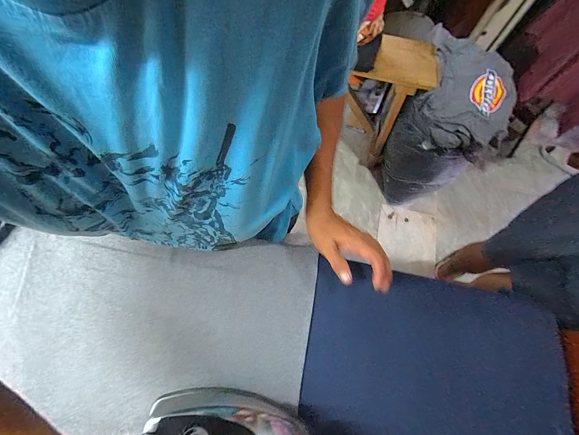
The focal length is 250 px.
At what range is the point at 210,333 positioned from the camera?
34.3 cm

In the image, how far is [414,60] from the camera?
1093 mm

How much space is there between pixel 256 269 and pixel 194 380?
16.3cm

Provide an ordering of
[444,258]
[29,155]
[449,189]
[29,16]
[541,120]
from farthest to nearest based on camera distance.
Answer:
[541,120]
[449,189]
[444,258]
[29,155]
[29,16]

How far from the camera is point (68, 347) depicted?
33.2 cm

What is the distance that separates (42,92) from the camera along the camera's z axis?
0.136m

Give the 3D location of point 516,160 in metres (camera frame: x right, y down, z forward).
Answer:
(1.548, -0.390, 1.685)

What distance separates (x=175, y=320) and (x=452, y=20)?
1689 mm

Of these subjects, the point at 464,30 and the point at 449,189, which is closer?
the point at 464,30

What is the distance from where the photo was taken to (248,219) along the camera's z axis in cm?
27.5

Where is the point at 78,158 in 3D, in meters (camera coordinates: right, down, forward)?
(-0.155, -0.043, 0.182)

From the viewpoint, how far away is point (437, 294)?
0.460 m

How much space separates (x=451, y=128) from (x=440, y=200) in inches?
20.91

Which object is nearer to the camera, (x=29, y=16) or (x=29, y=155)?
(x=29, y=16)

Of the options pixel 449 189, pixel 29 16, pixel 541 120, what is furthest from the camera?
pixel 541 120

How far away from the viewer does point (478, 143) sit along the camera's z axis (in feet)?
3.277

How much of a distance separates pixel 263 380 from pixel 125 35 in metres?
0.365

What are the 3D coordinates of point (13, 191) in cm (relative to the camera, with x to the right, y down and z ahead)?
(-20.3, -1.9, 18.1)

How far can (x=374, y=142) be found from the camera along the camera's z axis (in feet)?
4.665

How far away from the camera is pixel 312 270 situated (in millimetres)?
381

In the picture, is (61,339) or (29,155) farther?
(61,339)

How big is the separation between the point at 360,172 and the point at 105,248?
1362mm

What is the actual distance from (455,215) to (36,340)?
165.6cm
